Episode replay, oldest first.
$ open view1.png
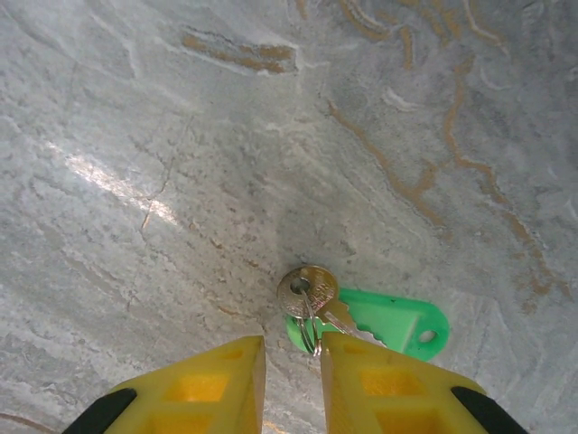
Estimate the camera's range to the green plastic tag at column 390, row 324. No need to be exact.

About 101 mm

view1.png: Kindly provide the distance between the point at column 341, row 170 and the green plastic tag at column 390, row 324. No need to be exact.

About 48 mm

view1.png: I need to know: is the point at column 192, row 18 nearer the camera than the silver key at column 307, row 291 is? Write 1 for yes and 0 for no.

1

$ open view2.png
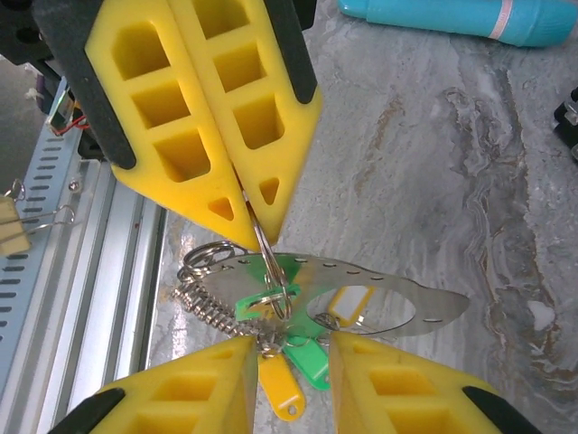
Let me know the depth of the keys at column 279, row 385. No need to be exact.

About 240 mm

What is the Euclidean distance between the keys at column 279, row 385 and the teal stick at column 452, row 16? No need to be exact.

About 388 mm

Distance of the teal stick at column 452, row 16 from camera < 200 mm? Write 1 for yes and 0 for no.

0

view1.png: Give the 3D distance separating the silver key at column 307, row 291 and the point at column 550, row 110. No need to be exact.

About 74 mm

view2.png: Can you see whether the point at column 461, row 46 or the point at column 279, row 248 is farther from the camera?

The point at column 461, row 46

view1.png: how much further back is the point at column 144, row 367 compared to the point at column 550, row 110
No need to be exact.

About 23 mm

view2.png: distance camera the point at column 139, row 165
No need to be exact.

About 78 mm

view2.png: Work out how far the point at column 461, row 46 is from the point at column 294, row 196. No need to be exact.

About 257 mm

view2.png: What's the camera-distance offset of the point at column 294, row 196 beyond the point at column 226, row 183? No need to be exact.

About 227 mm

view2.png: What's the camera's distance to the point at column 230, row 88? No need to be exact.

About 84 mm

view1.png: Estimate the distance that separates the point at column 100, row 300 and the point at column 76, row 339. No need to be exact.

About 16 mm

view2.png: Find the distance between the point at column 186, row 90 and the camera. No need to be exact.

About 76 mm

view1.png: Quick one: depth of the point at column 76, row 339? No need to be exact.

About 100 mm

